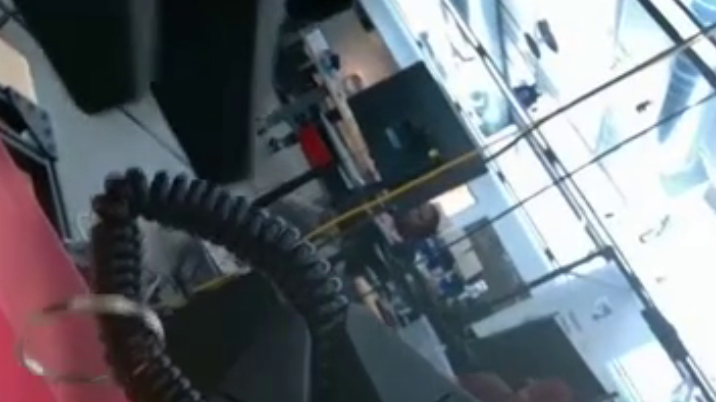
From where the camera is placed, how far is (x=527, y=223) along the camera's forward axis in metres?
4.069

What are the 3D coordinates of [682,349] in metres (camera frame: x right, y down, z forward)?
(1.636, 0.770, 3.662)

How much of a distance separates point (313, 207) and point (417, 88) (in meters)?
0.860

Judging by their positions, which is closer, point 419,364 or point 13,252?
point 419,364

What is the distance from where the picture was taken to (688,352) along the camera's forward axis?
364.2 centimetres

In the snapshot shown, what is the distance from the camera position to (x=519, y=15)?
454.6 centimetres

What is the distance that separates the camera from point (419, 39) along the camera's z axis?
4.806 metres

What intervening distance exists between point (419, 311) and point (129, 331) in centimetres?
339.7

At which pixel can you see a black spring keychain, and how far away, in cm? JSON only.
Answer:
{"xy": [213, 231], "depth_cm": 10.7}

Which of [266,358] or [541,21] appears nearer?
[266,358]

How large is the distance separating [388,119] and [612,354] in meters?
1.763

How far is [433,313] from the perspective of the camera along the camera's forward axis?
3517 millimetres

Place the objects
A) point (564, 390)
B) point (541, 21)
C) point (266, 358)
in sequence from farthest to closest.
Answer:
point (541, 21) → point (564, 390) → point (266, 358)

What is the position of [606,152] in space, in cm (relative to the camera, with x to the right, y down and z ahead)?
(137.8, -27.1, 402.1)

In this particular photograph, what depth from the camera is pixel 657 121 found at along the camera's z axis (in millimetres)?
3911

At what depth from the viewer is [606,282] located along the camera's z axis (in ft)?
12.696

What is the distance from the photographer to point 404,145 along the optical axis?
10.703ft

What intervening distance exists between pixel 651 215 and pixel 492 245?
2.878 feet

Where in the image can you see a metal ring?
(92, 343)
